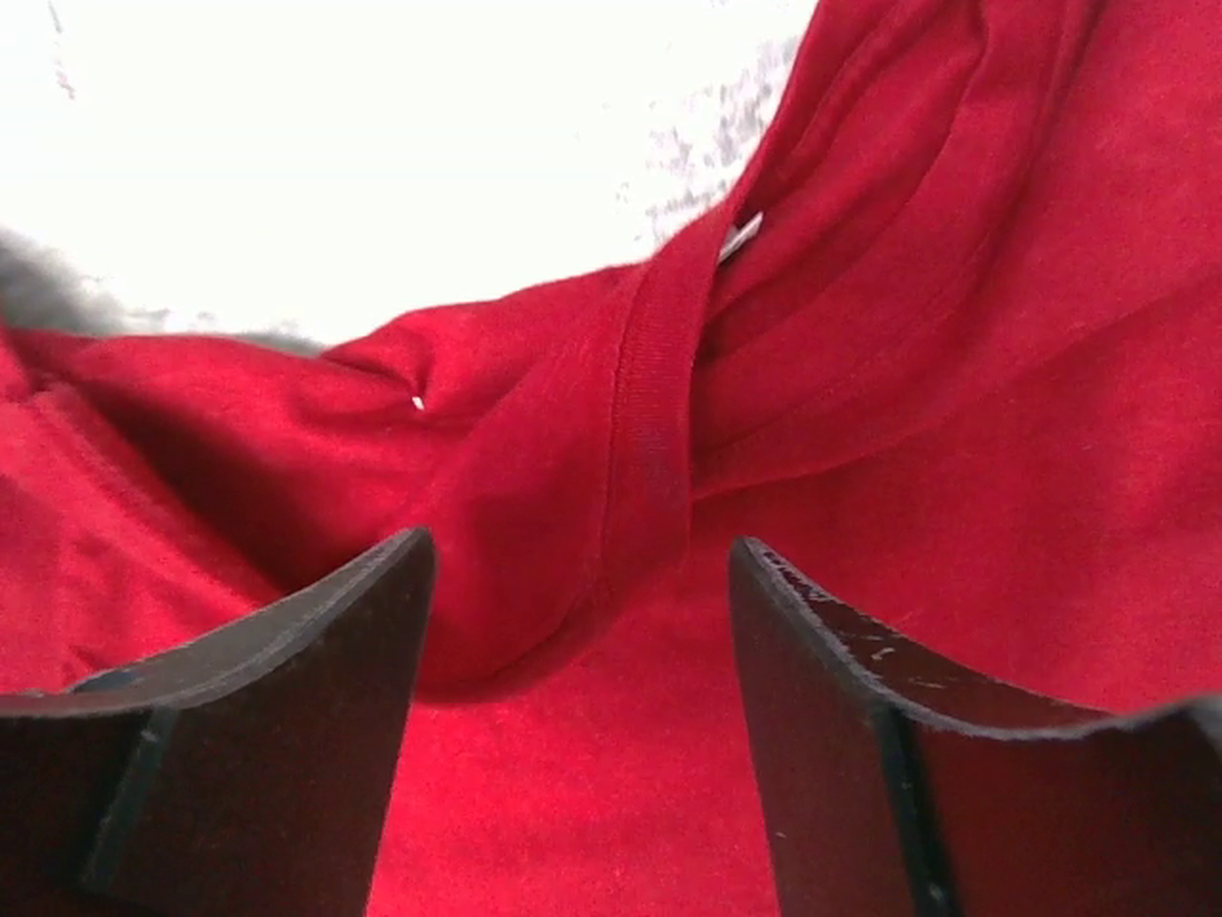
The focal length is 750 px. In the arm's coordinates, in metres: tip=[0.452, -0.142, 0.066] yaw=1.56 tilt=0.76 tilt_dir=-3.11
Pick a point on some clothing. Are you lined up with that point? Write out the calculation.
Clothing: at (944, 386)
Spot straight below the gripper: (583, 540)
Gap right in the picture ≈ 0.076 m
Gap up in the picture ≈ 0.034 m
Picture right, in the arm's axes = (cos(yaw), sin(yaw)) = (cos(1.56), sin(1.56)) = (0.011, 1.000)
Picture up, in the arm's axes = (-sin(yaw), cos(yaw)) = (-1.000, 0.011)
Move = gap right · picture right + gap up · picture up = 0.076 · (0.011, 1.000) + 0.034 · (-1.000, 0.011) = (-0.033, 0.076) m
Target = tip + move = (0.452, -0.142) + (-0.033, 0.076) = (0.419, -0.066) m
Distance to move = √((-0.033)² + 0.076²) = 0.083 m
Lined up (within 0.02 m)? 0.083 ≥ 0.02, so no
